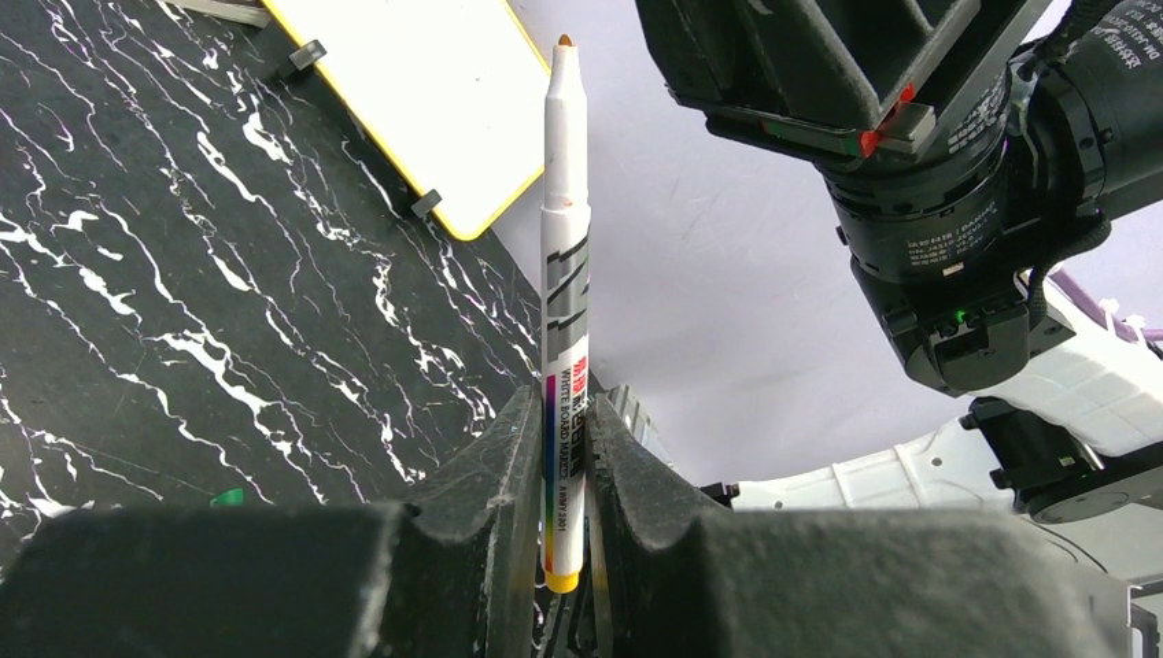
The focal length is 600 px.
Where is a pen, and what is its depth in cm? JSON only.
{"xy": [567, 177], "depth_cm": 11.2}
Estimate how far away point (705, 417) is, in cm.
79.8
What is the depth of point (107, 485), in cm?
25.3
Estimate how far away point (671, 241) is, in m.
0.696
